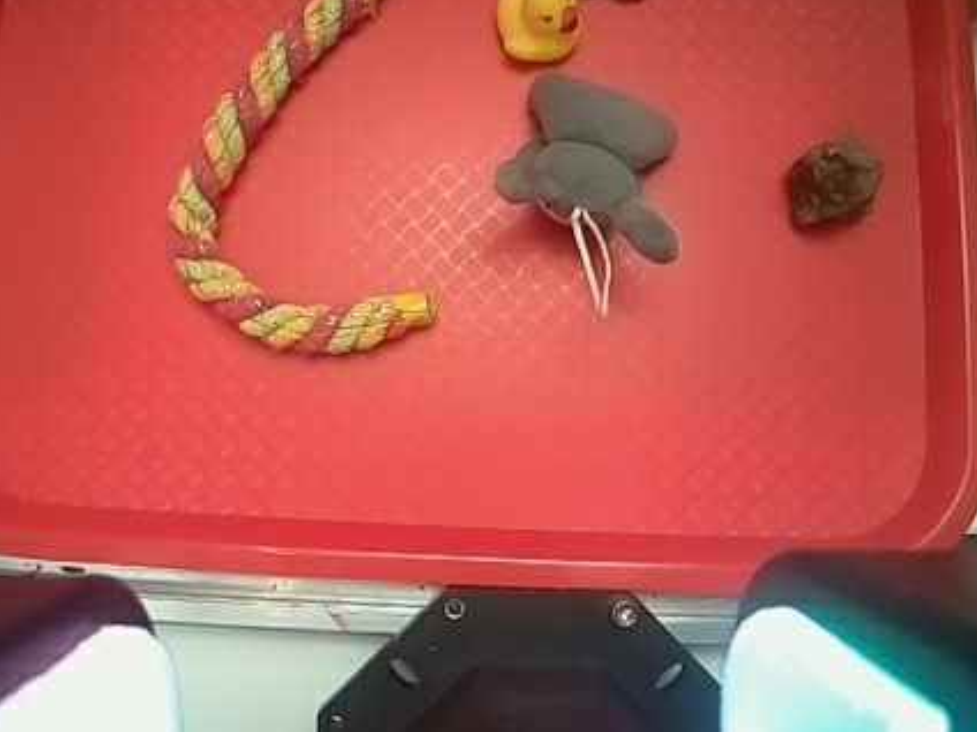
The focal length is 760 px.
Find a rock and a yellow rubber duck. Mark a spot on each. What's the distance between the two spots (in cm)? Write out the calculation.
Rock: pixel (835, 178), depth ~ 26.6 cm
Yellow rubber duck: pixel (535, 17), depth ~ 28.3 cm
Offset across the image ~ 12.3 cm
Depth offset = 28.3 - 26.6 = 1.7 cm
Distance = sqrt(offset across the image**2 + depth offset**2) = sqrt(12.3**2 + 1.7**2) = 12.4 cm
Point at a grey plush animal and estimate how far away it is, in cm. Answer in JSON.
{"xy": [588, 155], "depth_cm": 25.7}
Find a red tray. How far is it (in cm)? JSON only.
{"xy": [418, 477], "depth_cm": 28.0}
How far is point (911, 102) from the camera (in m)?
0.294
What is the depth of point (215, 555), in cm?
27.0
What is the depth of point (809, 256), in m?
0.286
